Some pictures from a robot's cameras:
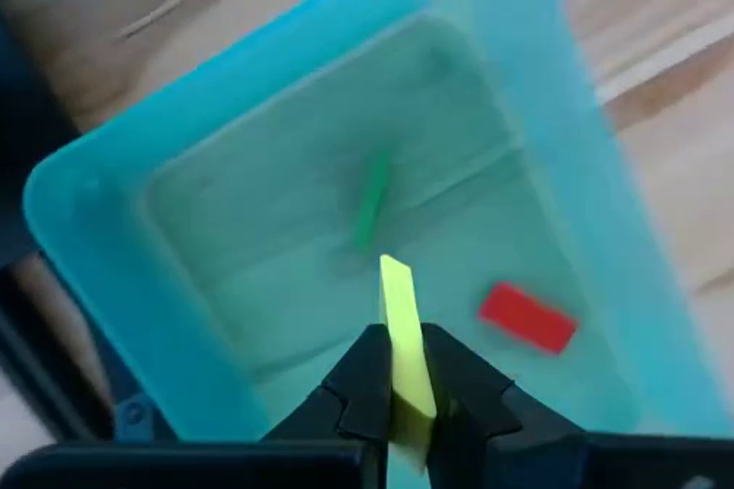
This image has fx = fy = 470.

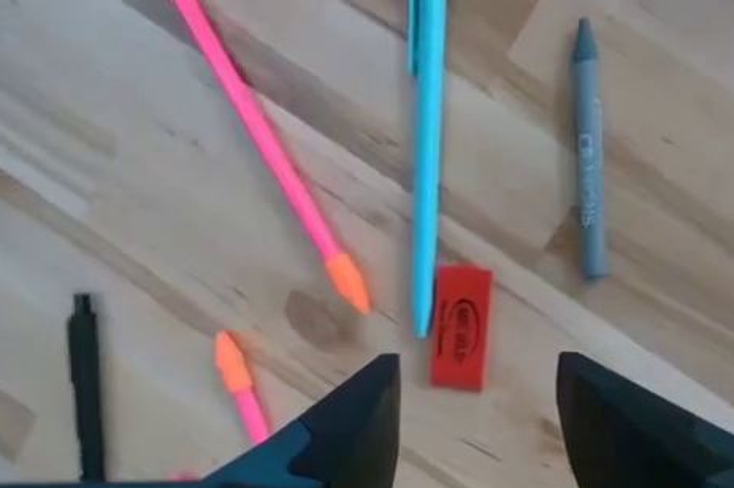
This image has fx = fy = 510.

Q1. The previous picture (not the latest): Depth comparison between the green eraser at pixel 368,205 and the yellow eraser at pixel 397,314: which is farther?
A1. Farther: the green eraser

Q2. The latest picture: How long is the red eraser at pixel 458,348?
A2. I'd put the red eraser at pixel 458,348 at 5.0 centimetres.

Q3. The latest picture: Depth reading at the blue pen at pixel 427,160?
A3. It's about 18.7 centimetres away.

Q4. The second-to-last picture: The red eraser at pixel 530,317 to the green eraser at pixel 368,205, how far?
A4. It's about 9.7 centimetres.

